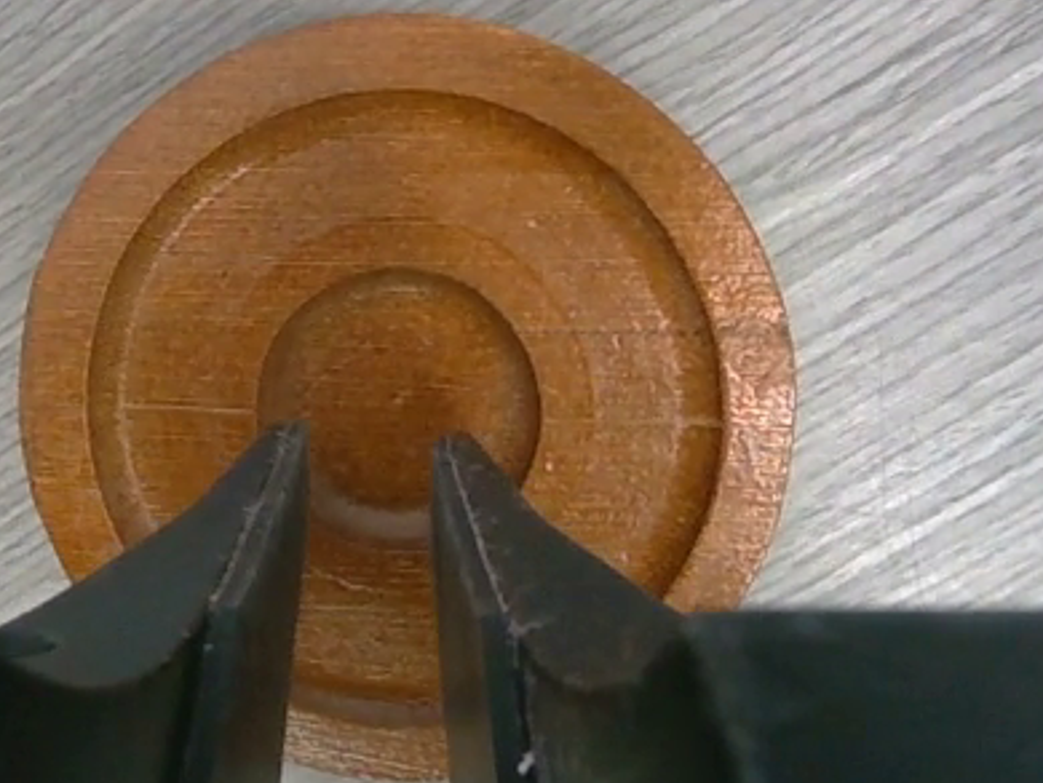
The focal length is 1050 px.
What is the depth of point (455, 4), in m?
0.151
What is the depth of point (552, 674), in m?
0.062
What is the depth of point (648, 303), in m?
0.140
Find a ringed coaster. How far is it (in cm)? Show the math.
Position in the image: (391, 231)
Opposite edges: (66, 568), (726, 188)
Span in the image = √((726 - 66)² + (568 - 188)²) = 762 px
Real span ≈ 10.5 cm
Depth = focal length × real span / span in the image = 1050 × 10.5 / 762 = 14.5 cm
